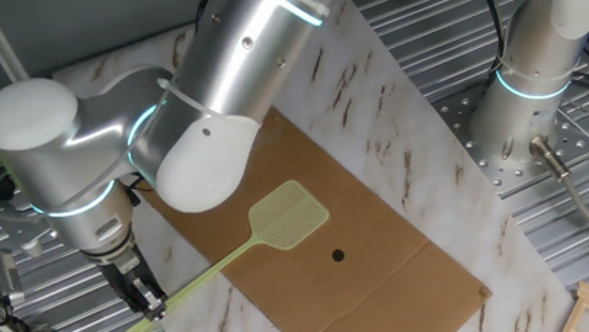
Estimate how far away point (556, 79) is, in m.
1.045
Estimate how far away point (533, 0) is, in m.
0.944
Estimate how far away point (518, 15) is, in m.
0.994
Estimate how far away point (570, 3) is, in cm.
89.3
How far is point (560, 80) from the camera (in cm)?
105.4
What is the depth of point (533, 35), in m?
0.979
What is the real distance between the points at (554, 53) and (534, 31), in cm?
4.8
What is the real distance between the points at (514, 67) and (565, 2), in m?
0.163
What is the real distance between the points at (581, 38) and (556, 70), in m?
0.060
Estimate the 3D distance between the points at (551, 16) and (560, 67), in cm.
11.0
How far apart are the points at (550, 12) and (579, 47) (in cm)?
10.7
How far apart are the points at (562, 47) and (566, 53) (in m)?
0.019
